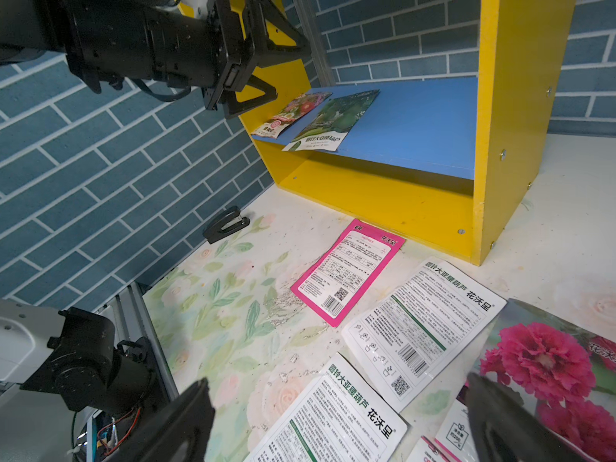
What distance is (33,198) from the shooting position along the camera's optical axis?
20.61 inches

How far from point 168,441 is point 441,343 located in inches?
11.82

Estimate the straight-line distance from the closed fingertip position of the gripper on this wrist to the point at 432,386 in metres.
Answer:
0.24

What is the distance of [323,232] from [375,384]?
0.27 metres

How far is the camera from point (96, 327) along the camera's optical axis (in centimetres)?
35.5

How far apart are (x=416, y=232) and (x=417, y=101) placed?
19.2 cm

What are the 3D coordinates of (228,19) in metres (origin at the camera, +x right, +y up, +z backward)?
(-0.072, 0.184, -0.256)

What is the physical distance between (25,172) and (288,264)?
48.4cm

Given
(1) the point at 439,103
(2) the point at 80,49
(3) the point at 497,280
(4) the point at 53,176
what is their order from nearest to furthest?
1. (2) the point at 80,49
2. (3) the point at 497,280
3. (1) the point at 439,103
4. (4) the point at 53,176

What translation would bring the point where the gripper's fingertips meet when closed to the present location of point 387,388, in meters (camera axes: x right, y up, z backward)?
(0.080, -0.112, -0.188)

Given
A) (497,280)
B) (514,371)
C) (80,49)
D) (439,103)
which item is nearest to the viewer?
(80,49)

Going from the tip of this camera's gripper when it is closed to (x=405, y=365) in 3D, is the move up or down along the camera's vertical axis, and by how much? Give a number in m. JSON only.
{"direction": "down", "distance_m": 0.092}

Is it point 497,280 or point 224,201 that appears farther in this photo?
point 224,201

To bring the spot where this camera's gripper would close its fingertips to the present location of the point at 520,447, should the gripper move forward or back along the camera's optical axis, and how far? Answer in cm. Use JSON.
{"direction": "back", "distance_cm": 3.3}

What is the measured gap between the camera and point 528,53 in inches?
8.43

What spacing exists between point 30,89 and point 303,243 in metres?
0.51

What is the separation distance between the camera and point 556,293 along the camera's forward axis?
0.27m

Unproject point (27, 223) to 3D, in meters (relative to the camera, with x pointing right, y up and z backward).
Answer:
(-0.513, 0.011, -0.531)

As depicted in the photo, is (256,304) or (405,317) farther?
(256,304)

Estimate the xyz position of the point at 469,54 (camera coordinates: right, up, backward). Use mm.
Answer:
(327, 332, -504)

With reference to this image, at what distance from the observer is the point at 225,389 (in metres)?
0.37

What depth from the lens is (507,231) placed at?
1.137 feet

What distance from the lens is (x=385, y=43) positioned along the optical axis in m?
0.61

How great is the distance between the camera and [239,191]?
75.3cm

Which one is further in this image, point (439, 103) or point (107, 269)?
point (107, 269)

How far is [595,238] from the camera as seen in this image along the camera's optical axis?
11.48 inches

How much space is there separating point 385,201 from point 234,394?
38.0 cm
